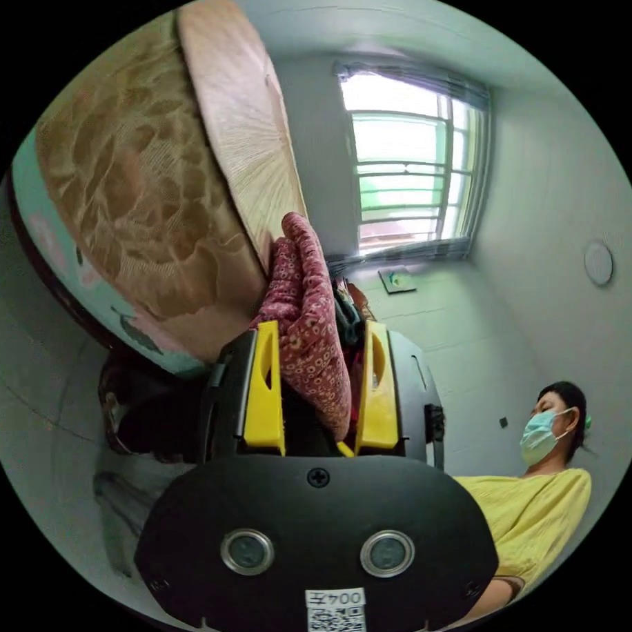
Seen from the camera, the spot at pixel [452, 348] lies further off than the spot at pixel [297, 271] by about 168 centimetres.
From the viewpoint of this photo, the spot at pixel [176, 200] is 13 centimetres away.
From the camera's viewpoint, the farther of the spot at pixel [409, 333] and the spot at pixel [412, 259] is the spot at pixel [412, 259].
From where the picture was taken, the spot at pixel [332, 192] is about 208 centimetres away.
